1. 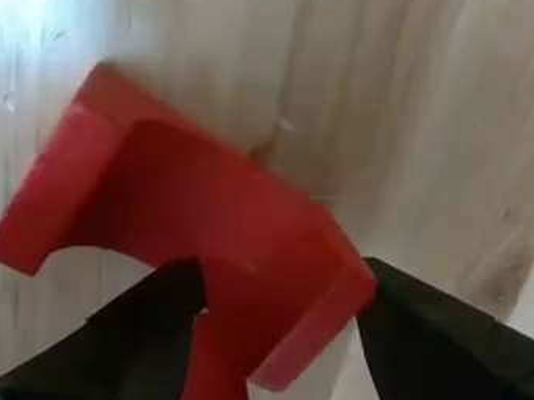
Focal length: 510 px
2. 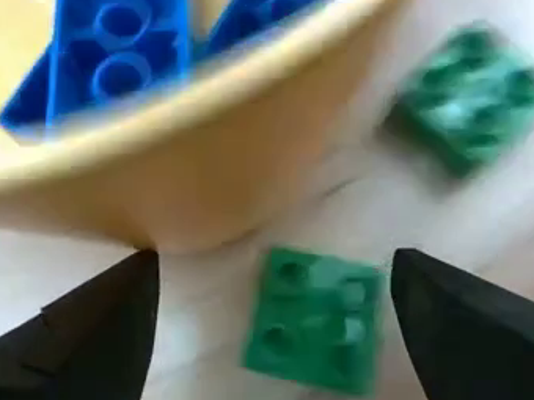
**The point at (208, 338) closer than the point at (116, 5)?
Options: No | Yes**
No

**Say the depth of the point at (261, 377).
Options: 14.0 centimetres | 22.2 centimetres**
14.0 centimetres

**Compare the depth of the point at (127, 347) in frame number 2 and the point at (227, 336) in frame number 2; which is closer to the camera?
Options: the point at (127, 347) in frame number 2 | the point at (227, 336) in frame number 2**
the point at (127, 347) in frame number 2

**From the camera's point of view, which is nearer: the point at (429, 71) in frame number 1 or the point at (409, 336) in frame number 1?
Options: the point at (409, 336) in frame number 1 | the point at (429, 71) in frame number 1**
the point at (409, 336) in frame number 1

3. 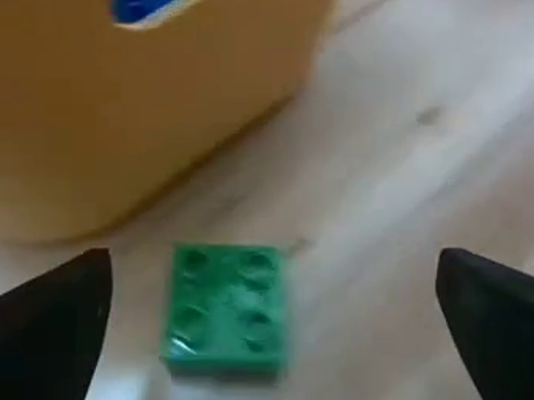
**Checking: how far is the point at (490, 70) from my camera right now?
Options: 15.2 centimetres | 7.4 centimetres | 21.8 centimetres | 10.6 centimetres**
21.8 centimetres

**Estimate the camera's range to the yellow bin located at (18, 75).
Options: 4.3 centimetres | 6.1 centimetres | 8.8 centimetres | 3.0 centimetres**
8.8 centimetres

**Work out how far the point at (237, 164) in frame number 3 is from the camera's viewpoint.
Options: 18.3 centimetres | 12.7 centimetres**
18.3 centimetres

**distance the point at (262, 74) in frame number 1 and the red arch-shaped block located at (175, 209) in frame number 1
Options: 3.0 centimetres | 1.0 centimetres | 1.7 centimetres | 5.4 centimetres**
3.0 centimetres

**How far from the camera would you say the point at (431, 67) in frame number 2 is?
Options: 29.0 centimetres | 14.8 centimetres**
14.8 centimetres

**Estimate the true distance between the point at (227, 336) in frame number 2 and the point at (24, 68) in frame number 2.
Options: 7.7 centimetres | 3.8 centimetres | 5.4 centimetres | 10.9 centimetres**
10.9 centimetres

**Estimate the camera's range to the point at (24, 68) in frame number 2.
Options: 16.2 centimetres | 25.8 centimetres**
16.2 centimetres

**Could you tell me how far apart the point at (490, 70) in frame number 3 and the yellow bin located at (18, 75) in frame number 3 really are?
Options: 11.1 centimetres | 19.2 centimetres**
19.2 centimetres

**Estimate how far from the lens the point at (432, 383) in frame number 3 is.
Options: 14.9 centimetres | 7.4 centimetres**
14.9 centimetres

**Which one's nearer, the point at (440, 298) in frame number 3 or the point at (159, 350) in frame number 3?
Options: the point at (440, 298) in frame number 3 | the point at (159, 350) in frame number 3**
the point at (440, 298) in frame number 3

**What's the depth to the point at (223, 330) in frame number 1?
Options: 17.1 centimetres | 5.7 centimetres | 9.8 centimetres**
9.8 centimetres

